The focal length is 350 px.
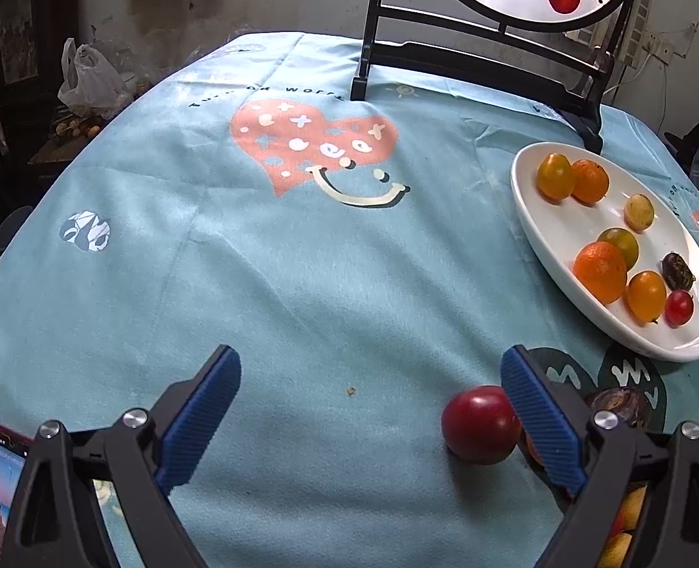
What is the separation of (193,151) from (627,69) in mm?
1306

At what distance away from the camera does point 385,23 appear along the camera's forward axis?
0.802m

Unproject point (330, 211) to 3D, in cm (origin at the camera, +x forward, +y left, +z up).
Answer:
(23.6, 1.3, 5.1)

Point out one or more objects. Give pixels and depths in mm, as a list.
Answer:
- white oval plate [554,231]: 247 mm
- dark red plum [480,424]: 131 mm

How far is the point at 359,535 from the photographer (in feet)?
0.409

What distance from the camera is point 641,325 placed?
0.194 metres

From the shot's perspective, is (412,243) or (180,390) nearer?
(180,390)

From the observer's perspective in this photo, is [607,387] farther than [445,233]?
No

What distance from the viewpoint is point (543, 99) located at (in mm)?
386

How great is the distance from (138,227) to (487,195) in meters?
0.277

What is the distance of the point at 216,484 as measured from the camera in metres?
0.132

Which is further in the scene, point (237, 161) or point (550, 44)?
point (550, 44)

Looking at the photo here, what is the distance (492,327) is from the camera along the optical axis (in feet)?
0.634

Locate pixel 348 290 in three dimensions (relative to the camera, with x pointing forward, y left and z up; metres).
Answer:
(0.199, 0.000, -0.004)

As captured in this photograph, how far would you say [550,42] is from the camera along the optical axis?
743 mm

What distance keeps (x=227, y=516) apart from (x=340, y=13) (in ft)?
3.693

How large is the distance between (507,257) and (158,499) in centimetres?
24.2

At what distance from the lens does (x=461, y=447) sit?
0.135m
